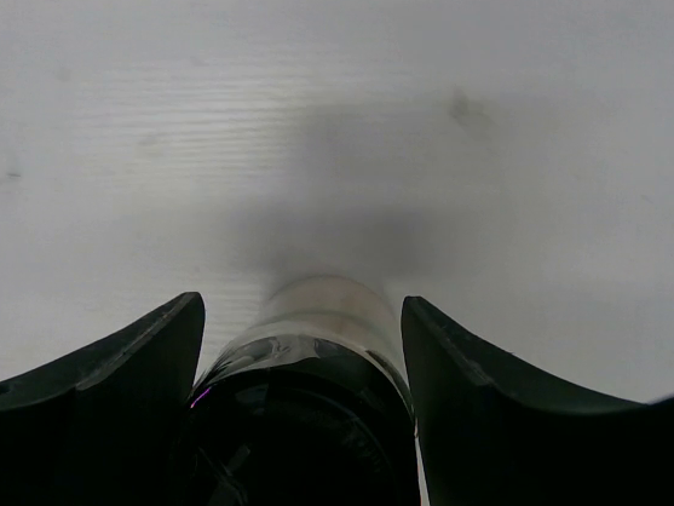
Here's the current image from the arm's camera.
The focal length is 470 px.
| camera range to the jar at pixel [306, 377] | 9.9 cm |
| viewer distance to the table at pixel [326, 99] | 19.1 cm |
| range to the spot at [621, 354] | 22.1 cm |
